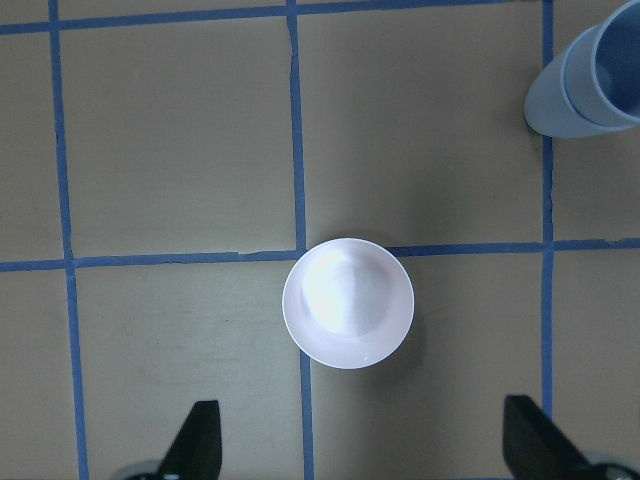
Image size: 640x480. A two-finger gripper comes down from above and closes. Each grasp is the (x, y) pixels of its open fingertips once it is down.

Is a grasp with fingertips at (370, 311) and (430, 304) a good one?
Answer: Yes

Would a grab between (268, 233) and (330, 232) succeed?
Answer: No

